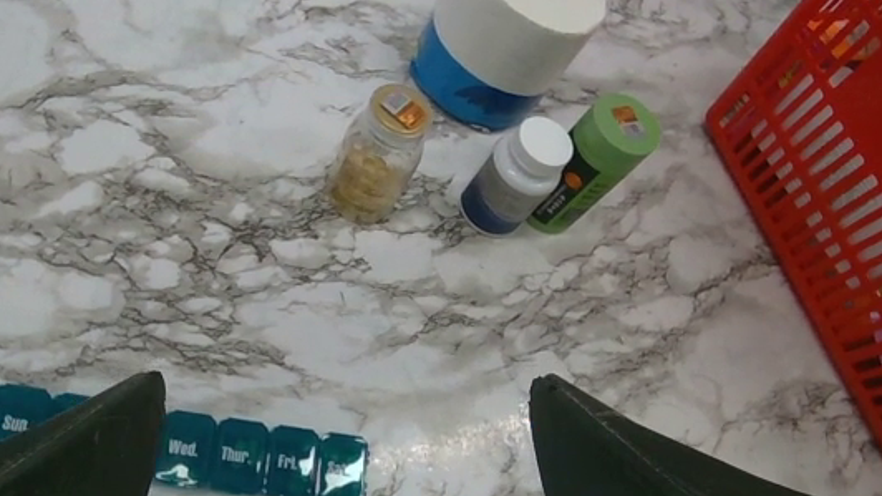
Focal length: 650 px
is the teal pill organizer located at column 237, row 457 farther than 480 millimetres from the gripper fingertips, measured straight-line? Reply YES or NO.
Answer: NO
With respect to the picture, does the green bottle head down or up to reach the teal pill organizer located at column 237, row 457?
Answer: Down
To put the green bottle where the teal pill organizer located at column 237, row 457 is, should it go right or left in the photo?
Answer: Left
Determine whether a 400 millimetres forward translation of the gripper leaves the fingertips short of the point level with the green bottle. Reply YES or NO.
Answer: NO
